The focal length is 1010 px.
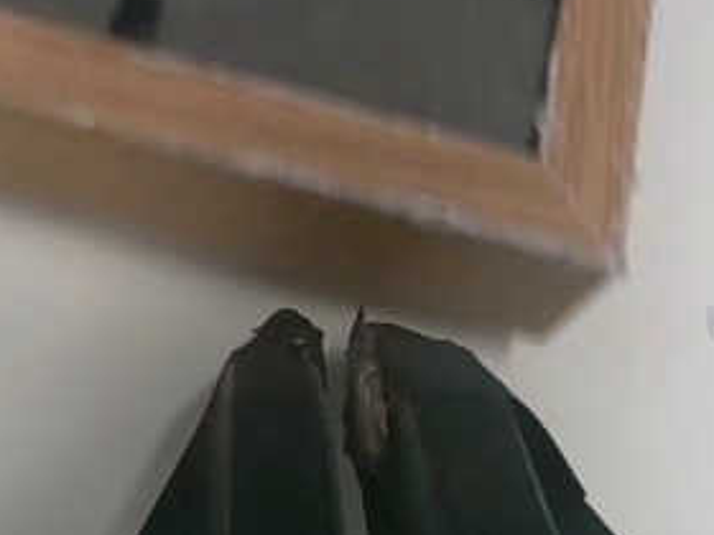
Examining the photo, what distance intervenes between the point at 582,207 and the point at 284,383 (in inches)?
1.32

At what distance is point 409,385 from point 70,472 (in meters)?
0.038

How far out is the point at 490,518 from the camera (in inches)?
2.67

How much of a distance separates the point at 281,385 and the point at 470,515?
1.9 cm

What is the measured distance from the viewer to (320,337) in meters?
0.094

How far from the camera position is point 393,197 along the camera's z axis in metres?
0.091

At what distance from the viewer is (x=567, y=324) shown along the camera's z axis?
109 millimetres

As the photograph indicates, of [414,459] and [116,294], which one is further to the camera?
[116,294]

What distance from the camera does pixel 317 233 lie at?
0.314 ft

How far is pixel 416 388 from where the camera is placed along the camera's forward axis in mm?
80

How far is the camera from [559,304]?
0.100 m

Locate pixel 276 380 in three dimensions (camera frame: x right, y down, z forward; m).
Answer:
(-0.007, 0.009, 0.080)

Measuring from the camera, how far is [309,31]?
103 mm

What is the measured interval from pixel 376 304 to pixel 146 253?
0.080ft

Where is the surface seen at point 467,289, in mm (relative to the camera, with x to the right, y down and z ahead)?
(11, 2, 99)

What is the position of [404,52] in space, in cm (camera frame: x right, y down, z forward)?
(0.5, -2.2, 10.2)

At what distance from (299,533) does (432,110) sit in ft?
0.156

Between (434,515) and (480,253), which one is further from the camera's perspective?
(480,253)

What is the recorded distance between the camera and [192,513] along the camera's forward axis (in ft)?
0.229

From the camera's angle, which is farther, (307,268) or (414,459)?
(307,268)
